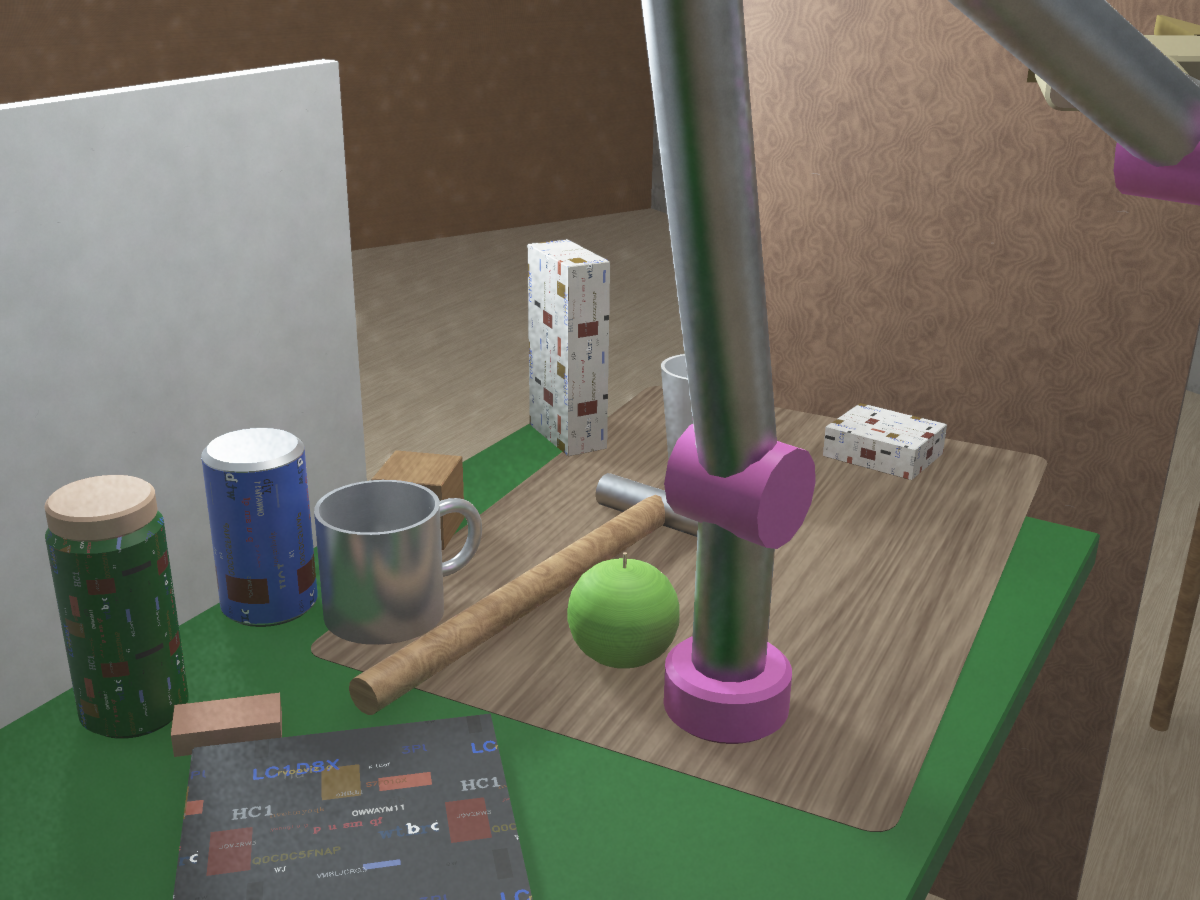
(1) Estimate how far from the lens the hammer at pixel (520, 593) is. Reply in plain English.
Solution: It's about 85.5 cm away.
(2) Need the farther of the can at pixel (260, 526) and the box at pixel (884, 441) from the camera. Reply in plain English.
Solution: That would be the box.
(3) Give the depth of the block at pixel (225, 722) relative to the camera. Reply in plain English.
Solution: I'd estimate 73.3 cm.
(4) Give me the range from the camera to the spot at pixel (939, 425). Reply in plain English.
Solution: It's about 111.9 cm away.
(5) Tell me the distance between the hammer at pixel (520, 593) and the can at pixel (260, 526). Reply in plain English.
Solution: I'd say 17.7 cm.
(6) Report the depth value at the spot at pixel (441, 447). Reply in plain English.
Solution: 296.0 cm.
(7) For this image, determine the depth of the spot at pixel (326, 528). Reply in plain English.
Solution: Approximately 81.4 cm.
